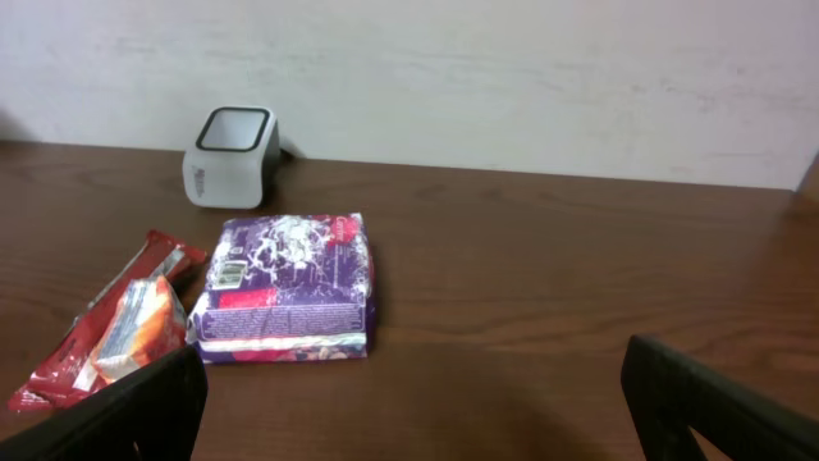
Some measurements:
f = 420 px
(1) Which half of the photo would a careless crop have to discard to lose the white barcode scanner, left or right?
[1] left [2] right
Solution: [1]
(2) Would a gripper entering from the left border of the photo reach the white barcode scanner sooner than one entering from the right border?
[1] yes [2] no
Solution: [1]
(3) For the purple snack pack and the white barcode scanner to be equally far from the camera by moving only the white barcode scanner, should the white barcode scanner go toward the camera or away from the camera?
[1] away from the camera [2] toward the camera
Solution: [2]
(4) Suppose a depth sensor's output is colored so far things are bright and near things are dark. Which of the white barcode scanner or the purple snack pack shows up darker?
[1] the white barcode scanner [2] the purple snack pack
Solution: [2]
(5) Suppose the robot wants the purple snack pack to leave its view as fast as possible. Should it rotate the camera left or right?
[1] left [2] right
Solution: [2]
